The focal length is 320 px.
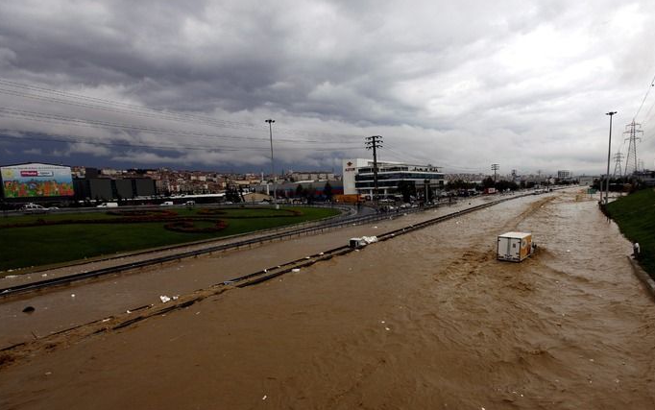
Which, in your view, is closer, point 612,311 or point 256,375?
point 256,375

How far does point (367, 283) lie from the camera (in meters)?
18.5

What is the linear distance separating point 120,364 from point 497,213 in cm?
6241

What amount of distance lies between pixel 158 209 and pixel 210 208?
9.33 m

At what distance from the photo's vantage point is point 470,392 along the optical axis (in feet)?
27.6

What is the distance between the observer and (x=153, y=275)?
2154 cm

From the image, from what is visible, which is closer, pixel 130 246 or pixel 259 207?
pixel 130 246

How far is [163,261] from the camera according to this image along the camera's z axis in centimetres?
2406

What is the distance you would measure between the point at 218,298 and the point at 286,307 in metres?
3.92

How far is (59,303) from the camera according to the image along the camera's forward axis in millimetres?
16600

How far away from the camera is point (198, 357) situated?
10555 mm

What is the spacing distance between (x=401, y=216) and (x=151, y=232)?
3813 centimetres

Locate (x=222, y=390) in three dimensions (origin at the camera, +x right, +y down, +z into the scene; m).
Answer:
(-2.94, 5.18, 8.78)

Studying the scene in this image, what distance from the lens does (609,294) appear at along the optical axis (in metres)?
15.5

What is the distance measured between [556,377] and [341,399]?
6168mm

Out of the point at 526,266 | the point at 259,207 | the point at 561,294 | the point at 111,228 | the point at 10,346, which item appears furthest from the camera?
the point at 259,207

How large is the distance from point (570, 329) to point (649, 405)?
449 centimetres

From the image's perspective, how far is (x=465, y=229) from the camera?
39364 mm

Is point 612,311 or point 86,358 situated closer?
point 86,358

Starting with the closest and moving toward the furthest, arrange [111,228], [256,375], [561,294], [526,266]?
[256,375] < [561,294] < [526,266] < [111,228]

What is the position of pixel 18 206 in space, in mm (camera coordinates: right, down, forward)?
(-76824, 581, 78488)

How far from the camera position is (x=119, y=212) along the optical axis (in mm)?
51334

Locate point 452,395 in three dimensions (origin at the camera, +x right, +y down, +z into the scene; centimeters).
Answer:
(331, 503, 831)
